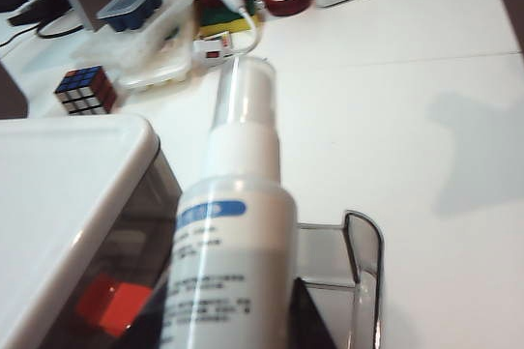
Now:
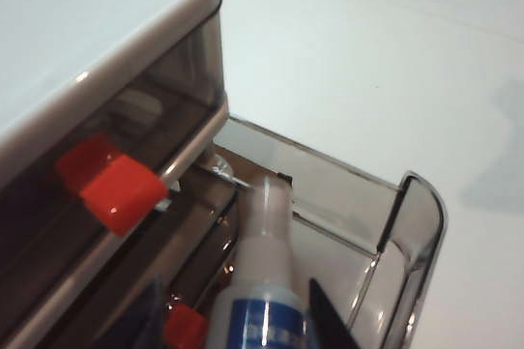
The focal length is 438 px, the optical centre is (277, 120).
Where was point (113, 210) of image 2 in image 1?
[128, 326]
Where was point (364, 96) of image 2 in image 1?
[324, 155]
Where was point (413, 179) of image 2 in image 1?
[350, 215]
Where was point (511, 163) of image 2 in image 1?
[466, 164]
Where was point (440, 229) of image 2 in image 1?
[380, 244]
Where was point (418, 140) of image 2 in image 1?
[382, 175]
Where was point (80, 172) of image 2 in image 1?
[96, 306]
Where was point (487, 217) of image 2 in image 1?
[464, 218]
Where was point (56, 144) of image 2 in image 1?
[74, 291]
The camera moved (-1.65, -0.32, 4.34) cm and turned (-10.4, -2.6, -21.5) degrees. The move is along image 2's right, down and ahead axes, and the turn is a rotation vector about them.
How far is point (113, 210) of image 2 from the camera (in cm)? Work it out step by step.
Match in image 1: (128, 326)
Lens distortion: small
Without the rotation = (128, 326) rotated by (10.4, 2.6, 21.5) degrees = (110, 176)
Disparity in y = 176 - 210 = -34 px
Pixels from centre = 176 - 120 = 56 px
Depth = (focal length · move down - pixels from centre · move ahead) / disparity = (438 · (-0.32) - 56 · 4.34) / (-34) = (-140.16 - 243.04) / (-34) = -383.2 / (-34) = 11.3 cm
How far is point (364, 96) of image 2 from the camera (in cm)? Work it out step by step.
Match in image 1: (324, 155)
Lens distortion: small
Without the rotation = (324, 155) rotated by (10.4, 2.6, 21.5) degrees = (342, 96)
Disparity in x = 342 - 364 = -22 px
Pixels from centre = 342 - 277 = 65 px
Depth = (focal length · move right - pixels from centre · move ahead) / disparity = (438 · (-1.65) - 65 · 4.34) / (-22) = (-722.7 - 282.1) / (-22) = -1004.8 / (-22) = 45.7 cm
